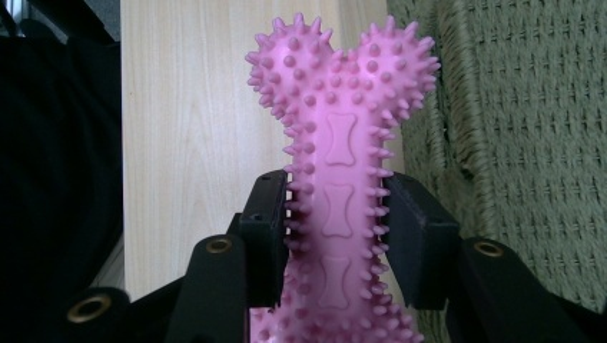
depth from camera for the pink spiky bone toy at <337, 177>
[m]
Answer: ~0.079 meters
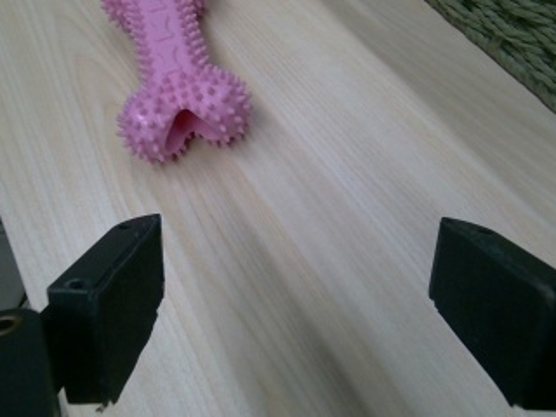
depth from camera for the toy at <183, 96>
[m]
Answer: ~0.155 meters
